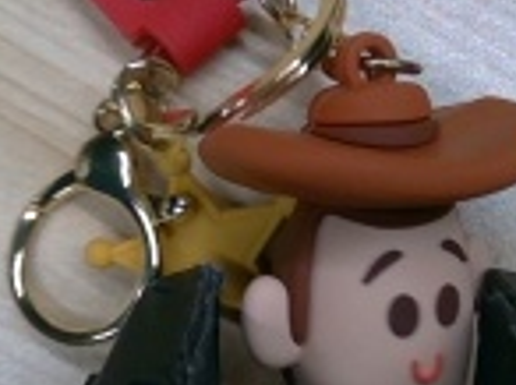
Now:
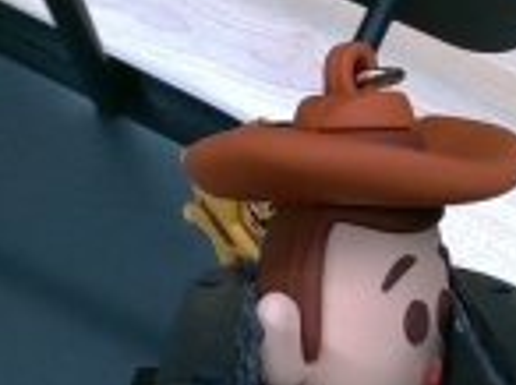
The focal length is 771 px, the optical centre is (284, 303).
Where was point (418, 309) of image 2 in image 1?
moved
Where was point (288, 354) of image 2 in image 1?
moved
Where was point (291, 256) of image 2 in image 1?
moved
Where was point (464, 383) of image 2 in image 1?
on the gripper
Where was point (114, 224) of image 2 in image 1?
out of view
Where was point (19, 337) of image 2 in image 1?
out of view
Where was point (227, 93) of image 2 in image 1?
out of view
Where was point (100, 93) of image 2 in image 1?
out of view
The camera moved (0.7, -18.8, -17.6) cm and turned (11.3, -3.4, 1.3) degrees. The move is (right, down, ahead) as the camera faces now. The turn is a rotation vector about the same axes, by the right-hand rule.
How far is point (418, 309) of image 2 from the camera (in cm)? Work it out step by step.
Same point in image 1: it moved, so can't triangulate
Depth ≈ 9.1 cm
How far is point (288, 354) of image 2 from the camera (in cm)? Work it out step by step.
Same point in image 1: it moved, so can't triangulate
Depth ≈ 9.0 cm
